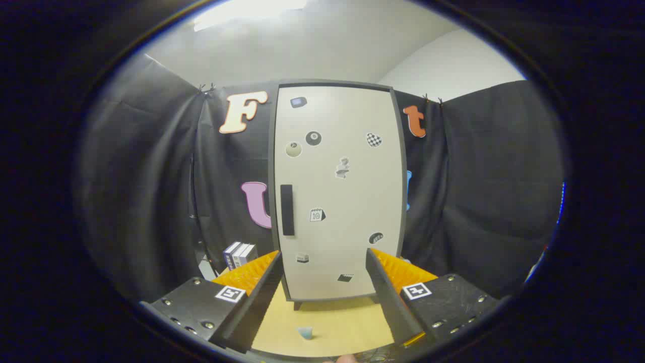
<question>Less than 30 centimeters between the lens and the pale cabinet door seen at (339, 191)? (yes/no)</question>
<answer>No.</answer>
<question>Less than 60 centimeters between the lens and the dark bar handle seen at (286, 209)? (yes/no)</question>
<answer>Yes.</answer>
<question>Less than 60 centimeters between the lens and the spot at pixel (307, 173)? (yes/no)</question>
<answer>Yes.</answer>
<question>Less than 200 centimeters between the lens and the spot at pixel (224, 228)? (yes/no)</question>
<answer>Yes.</answer>
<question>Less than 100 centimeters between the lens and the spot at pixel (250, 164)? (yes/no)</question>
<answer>Yes.</answer>
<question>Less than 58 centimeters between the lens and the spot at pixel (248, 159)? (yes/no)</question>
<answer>No.</answer>
